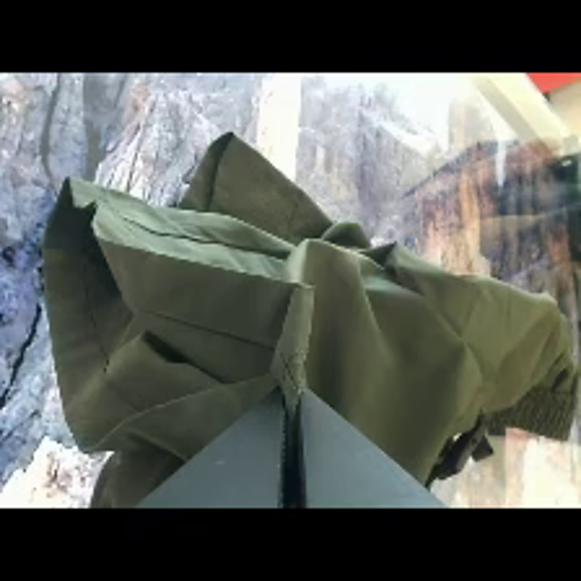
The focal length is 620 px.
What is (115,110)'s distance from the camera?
407 millimetres

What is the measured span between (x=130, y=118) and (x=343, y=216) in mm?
232

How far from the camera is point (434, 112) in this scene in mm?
776

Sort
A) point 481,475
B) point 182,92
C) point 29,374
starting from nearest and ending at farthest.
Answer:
point 29,374 → point 182,92 → point 481,475

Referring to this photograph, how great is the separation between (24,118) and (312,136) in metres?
0.281

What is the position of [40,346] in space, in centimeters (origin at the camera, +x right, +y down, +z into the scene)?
(-12.4, 2.5, 33.5)

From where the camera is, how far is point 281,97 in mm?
547

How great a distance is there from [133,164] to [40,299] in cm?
11.7

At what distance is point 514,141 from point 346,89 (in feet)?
1.460

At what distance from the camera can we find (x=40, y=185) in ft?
1.184

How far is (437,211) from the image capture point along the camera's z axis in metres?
0.718

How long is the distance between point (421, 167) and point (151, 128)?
1.268 feet

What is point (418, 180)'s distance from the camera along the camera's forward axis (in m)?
0.704

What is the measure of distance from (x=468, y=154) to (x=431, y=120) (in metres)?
0.088

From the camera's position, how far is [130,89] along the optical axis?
42.0 cm

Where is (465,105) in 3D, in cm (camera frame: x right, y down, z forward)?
(26.6, -26.8, 85.3)

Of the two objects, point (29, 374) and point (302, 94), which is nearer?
point (29, 374)

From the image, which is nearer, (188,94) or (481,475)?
(188,94)

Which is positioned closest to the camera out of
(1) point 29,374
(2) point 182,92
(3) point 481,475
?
(1) point 29,374

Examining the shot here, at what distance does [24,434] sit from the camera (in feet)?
1.047

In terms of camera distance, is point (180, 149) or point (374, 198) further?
point (374, 198)

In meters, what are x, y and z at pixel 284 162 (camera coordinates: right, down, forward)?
(0.011, -0.118, 0.529)

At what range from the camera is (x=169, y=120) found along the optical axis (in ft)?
1.450
